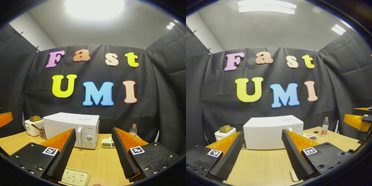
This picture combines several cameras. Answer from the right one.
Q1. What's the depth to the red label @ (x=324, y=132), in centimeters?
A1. Its depth is about 64.4 cm.

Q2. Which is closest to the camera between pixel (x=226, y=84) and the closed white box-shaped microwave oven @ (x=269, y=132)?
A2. I'd say the closed white box-shaped microwave oven @ (x=269, y=132).

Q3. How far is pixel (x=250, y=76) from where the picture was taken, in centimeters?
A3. Approximately 99.7 cm.

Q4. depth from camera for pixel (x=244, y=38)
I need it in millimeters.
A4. I'd estimate 1907 mm.

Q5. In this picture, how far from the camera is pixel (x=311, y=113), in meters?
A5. That's 1.042 m.

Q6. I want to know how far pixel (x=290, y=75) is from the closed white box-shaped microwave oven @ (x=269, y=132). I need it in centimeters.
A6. Roughly 87.8 cm.

